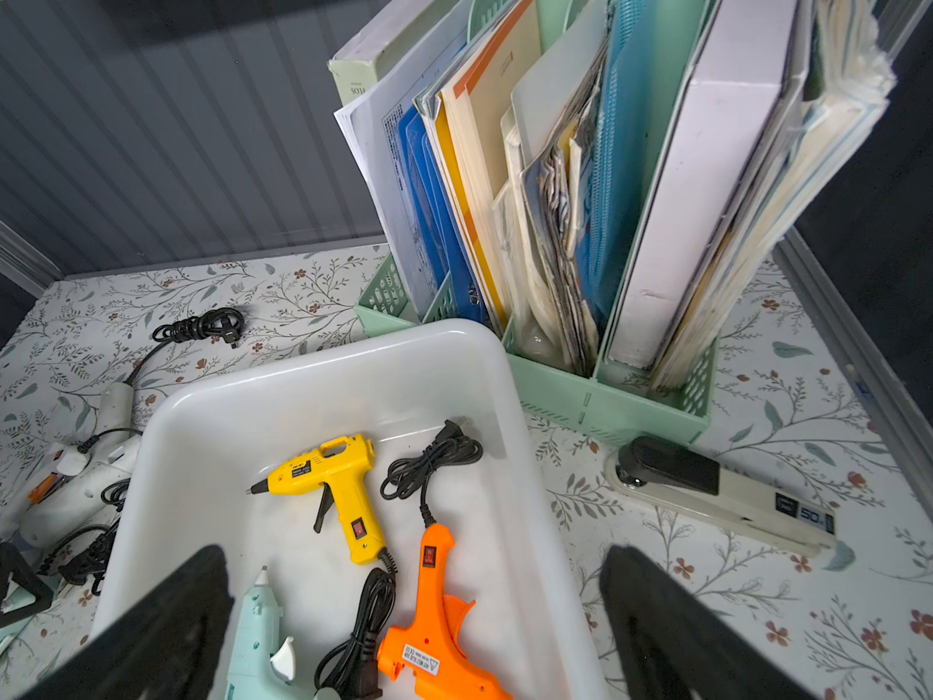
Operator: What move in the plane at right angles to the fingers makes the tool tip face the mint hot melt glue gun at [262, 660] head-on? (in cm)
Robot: Relative to where the gripper currently aims, the mint hot melt glue gun at [262, 660] lies 12.6 cm left and 25.6 cm down.
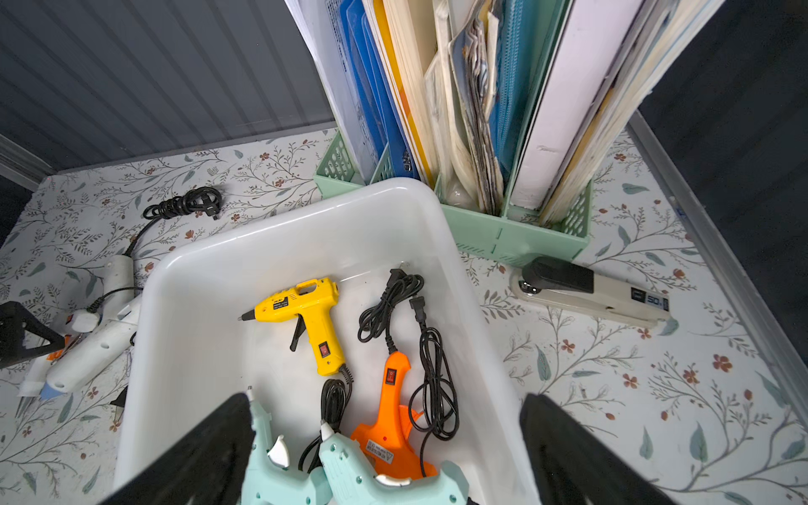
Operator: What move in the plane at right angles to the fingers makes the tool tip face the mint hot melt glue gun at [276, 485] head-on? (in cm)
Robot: Relative to where the gripper currently aims, the mint hot melt glue gun at [276, 485] lies 10.9 cm left and 21.6 cm down.
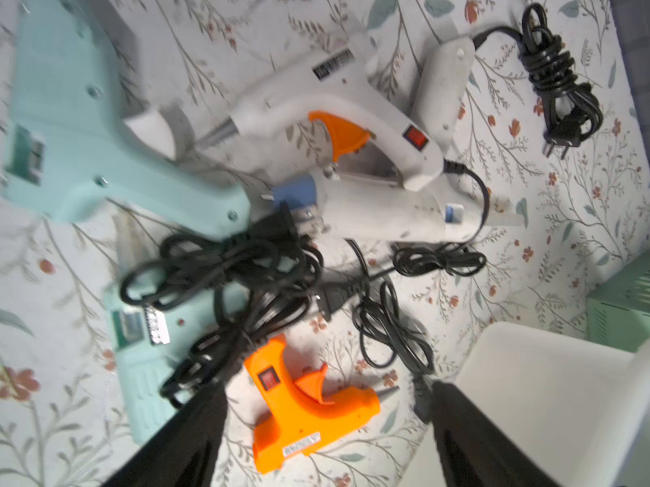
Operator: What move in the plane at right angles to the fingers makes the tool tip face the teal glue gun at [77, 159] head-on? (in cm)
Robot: Relative to where the gripper currently aims, the teal glue gun at [77, 159] lies 12.0 cm left and 6.2 cm up.
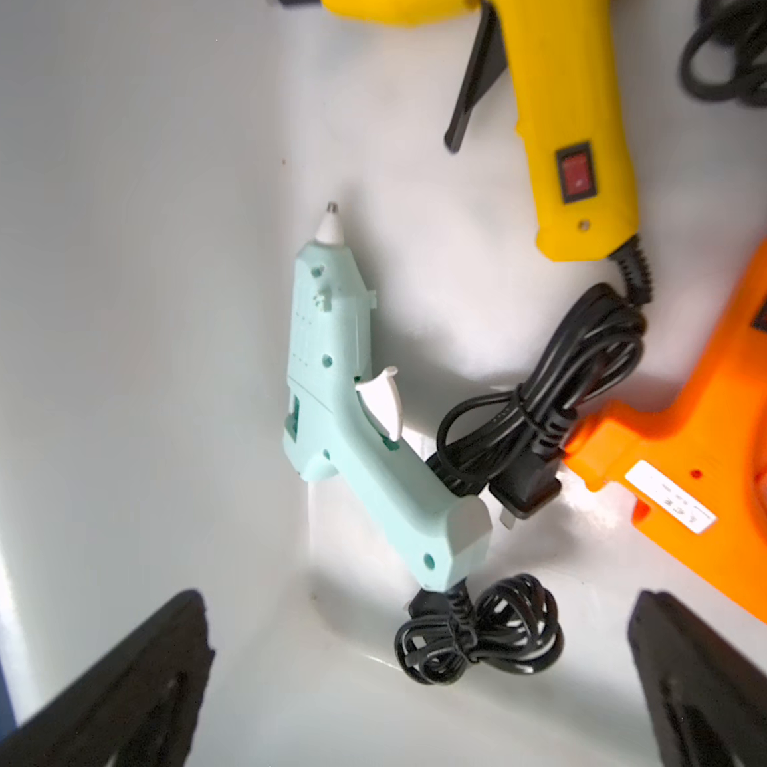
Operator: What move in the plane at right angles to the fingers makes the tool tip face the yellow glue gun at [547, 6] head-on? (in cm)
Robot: Relative to where the gripper currently aims, the yellow glue gun at [547, 6] lies 3.3 cm right and 11.5 cm up.
